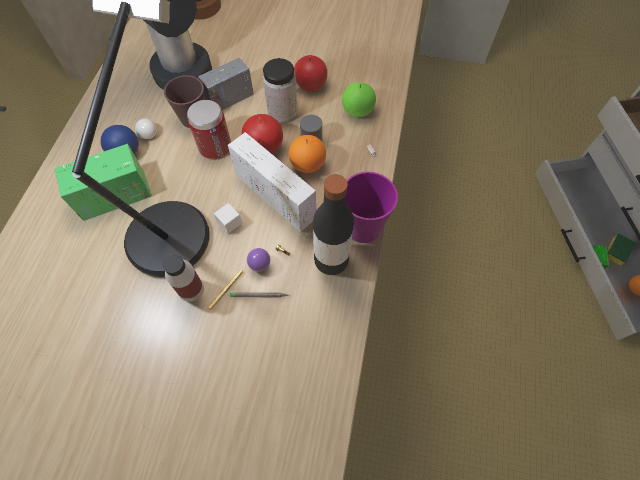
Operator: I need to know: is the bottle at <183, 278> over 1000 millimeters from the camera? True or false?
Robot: false
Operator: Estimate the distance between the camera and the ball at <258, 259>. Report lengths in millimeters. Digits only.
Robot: 743
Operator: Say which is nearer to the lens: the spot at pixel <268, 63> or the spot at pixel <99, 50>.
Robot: spot at pixel <268, 63>
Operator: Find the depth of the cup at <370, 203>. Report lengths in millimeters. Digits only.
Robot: 799
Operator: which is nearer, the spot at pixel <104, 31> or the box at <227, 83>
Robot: box at <227, 83>
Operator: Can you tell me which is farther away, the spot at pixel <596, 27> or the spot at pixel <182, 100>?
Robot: spot at pixel <596, 27>
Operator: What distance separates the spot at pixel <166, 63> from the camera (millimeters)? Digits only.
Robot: 924
